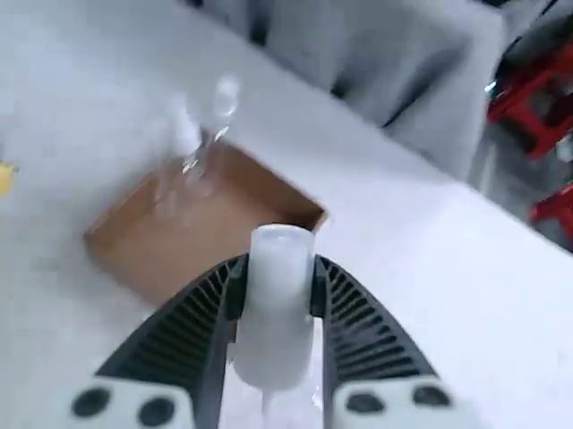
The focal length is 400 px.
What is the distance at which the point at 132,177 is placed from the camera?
411 mm

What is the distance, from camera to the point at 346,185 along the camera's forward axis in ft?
1.617

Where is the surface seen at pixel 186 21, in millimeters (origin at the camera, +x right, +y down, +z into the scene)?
(-144, -257, 538)

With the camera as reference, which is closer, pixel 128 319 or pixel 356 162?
pixel 128 319

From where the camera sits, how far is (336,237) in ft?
1.483

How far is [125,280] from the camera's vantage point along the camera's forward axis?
342 millimetres

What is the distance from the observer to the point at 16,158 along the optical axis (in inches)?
15.08

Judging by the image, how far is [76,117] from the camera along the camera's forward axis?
422 mm

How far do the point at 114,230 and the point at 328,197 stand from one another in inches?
9.22

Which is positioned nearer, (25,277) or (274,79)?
(25,277)

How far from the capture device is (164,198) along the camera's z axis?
1.307 ft

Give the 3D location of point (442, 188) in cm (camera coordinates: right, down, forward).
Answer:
(19.8, -3.6, 54.2)

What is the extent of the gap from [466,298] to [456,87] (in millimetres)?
237

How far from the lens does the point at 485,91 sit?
0.428 meters

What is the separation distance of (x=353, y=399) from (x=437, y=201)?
0.487 metres

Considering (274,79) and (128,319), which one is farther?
(274,79)

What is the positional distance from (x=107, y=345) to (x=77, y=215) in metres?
0.124

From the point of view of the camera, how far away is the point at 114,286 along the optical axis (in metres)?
0.356

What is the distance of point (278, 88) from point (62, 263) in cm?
33.2

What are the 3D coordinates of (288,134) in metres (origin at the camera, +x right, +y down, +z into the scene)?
(-0.008, -0.101, 0.504)

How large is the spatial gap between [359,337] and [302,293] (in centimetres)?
3.5
